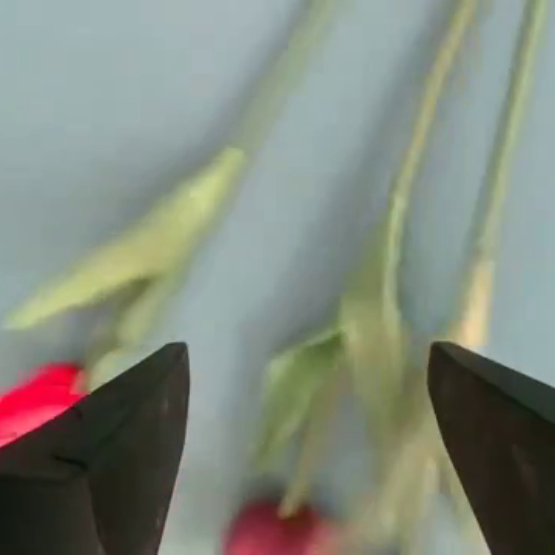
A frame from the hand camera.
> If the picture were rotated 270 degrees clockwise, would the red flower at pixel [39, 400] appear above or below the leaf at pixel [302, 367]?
below
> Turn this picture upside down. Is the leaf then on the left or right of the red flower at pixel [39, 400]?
left
